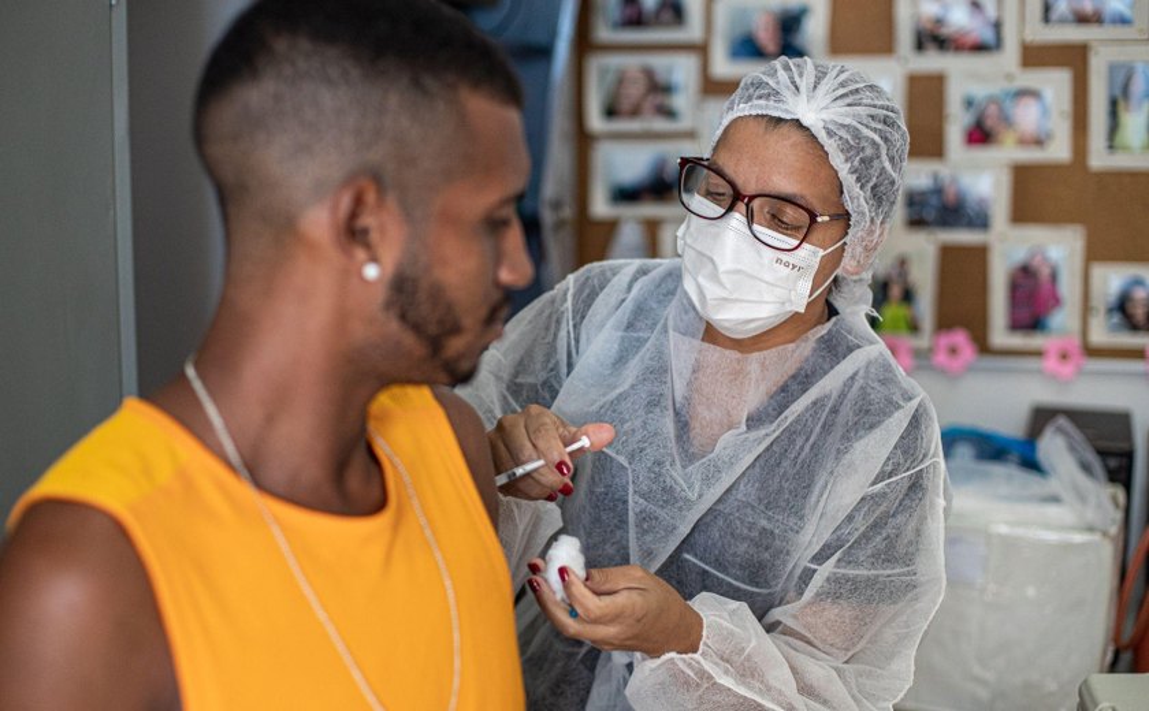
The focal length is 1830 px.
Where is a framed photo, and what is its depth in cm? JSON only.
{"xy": [1010, 116], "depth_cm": 246.3}
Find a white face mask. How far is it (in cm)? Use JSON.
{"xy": [746, 275], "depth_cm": 150.4}
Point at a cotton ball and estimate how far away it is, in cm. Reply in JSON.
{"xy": [568, 559], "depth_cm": 128.9}
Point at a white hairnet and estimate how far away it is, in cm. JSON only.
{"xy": [841, 134], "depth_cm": 148.6}
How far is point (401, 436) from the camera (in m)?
1.198
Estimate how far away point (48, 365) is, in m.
1.463
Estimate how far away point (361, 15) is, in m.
1.052
